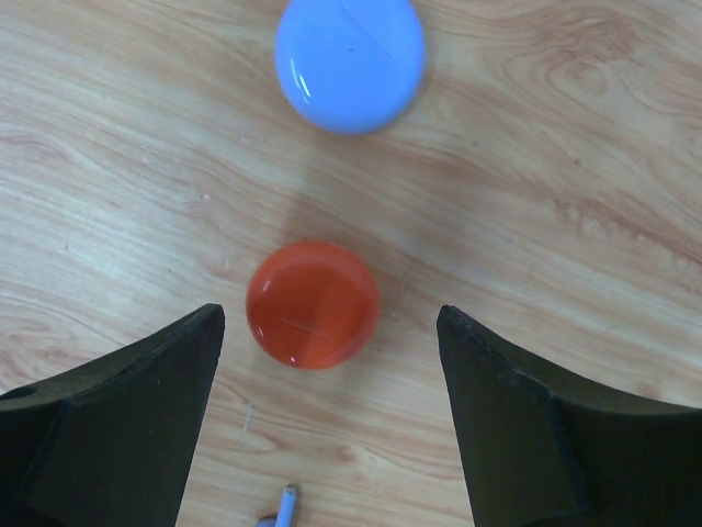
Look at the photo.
Where in the image do you see the orange-red case, and how far from the camera (in centimeters)?
=> (x=312, y=304), 15.2 cm
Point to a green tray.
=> No green tray in view, so I can't say.
